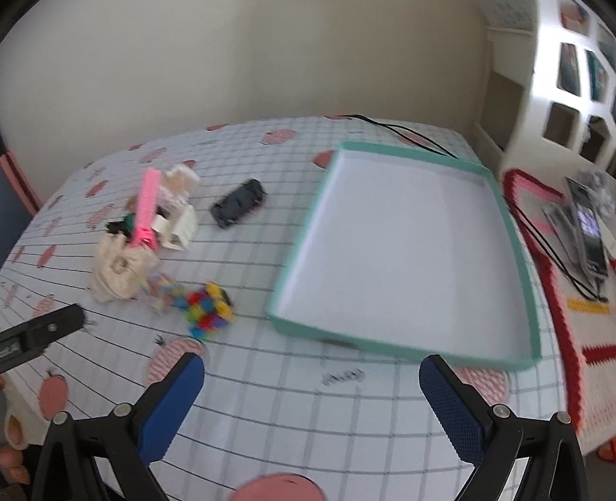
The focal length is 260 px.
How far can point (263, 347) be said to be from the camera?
20.1cm

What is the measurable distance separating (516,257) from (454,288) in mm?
89

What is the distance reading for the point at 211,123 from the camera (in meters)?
0.647

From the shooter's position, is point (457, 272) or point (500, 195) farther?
point (500, 195)

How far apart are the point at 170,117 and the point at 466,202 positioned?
0.784m

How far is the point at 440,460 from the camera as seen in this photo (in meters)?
0.124

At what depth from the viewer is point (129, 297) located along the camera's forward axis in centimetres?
23.1

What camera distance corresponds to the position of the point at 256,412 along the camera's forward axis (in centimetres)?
16.5

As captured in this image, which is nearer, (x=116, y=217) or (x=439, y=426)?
(x=439, y=426)

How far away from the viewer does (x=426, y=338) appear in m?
0.190

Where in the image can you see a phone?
[587, 230]

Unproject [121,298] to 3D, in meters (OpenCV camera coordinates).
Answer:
(-0.206, 0.047, 0.230)

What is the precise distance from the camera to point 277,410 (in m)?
0.166

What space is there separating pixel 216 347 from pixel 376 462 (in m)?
0.161

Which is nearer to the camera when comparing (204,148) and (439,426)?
(439,426)

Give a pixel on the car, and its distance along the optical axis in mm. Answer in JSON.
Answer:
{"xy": [239, 202], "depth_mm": 302}

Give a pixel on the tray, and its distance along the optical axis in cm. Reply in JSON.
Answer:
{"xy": [523, 278], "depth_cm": 19.2}

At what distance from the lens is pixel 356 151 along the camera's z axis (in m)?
0.368

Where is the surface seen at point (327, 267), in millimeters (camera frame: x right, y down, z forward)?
(19, 16, 247)

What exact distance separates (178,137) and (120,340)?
21.80 inches
